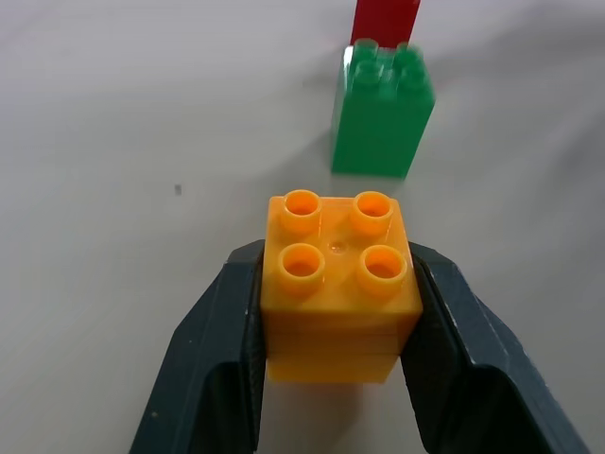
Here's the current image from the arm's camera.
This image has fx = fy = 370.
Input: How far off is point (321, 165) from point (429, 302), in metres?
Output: They're about 0.101 m apart.
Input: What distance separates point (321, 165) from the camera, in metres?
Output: About 0.161 m from the camera.
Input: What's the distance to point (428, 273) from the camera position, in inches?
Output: Estimated at 3.0 in.
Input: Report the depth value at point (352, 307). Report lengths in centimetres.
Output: I'd say 7.1 cm.
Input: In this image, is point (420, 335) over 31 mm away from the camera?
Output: yep
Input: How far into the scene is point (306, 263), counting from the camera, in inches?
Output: That's 3.0 in.
